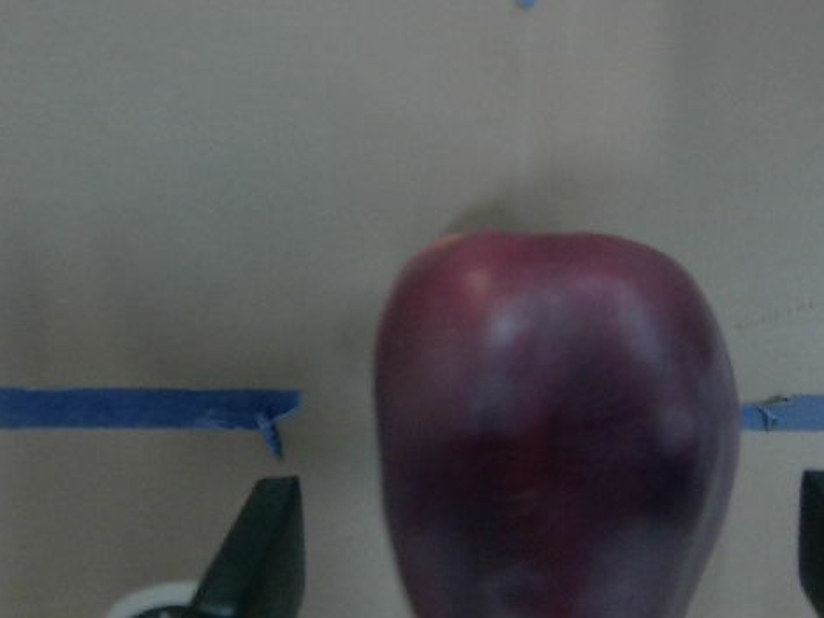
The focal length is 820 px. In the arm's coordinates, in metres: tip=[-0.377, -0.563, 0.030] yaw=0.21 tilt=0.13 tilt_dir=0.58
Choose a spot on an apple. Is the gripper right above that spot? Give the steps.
Apple: pixel (557, 426)
Going straight down, the gripper lands at: (532, 464)
Offset right in the picture ≈ 0.006 m
Offset up in the picture ≈ 0.007 m
Picture right, in the arm's axes = (cos(yaw), sin(yaw)) = (cos(0.21), sin(0.21)) = (0.978, 0.208)
Picture up, in the arm's axes = (-sin(yaw), cos(yaw)) = (-0.208, 0.978)
Move = offset right × picture right + offset up × picture up = 0.006 × (0.978, 0.208) + 0.007 × (-0.208, 0.978) = (0.004, 0.008) m
New position = tip + move = (-0.377, -0.563) + (0.004, 0.008) = (-0.373, -0.555) m
Distance to move = √(0.004² + 0.008²) = 0.009 m
Lined up (within 0.02 m)? 0.009 < 0.02, so yes
